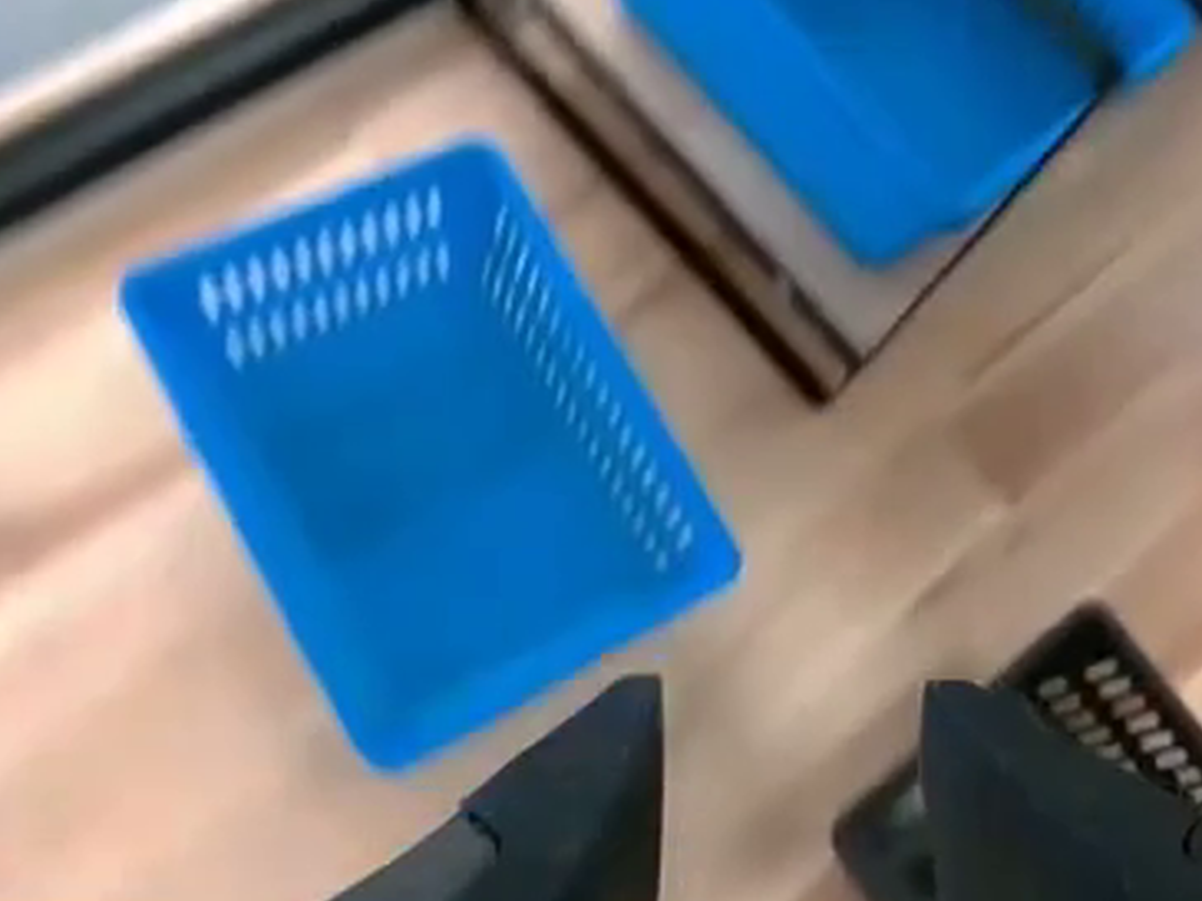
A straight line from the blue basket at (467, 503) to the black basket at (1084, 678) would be 20.6cm long.
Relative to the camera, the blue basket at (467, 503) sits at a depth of 34.5cm.
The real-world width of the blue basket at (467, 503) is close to 11.5cm.
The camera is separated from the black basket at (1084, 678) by 34.2cm.
